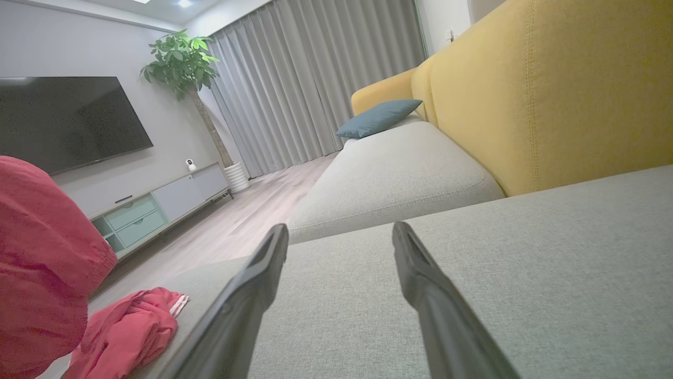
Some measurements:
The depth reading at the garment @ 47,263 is 266 mm.
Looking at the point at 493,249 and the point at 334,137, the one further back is the point at 334,137.
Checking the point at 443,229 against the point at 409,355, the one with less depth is the point at 409,355.
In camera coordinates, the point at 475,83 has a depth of 630 mm.
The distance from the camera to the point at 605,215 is 274 mm.
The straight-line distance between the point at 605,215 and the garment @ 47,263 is 613 mm.
